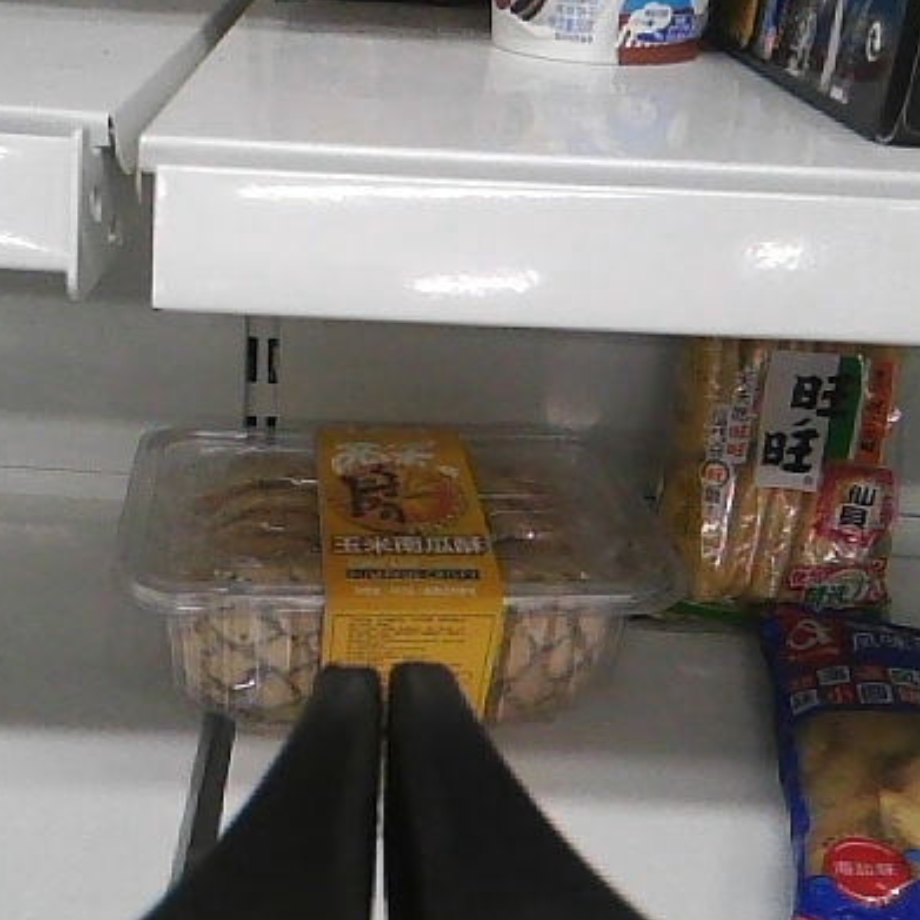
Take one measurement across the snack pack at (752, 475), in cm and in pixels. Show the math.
Actual size ~ 10.9 cm
Endpoints: (667, 475), (892, 475)
Size in pixels = 892 - 667 = 225 px
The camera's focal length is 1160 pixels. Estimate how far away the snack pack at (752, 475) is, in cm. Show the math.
Depth = focal length * actual size / size in pixels = 1160 * 10.9 / 225 = 56.2 cm
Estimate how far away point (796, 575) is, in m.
0.597
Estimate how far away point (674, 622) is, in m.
0.613
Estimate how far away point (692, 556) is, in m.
0.599
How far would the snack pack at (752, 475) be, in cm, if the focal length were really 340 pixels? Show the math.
Depth = focal length * actual size / size in pixels = 340 * 10.9 / 225 = 16.5 cm
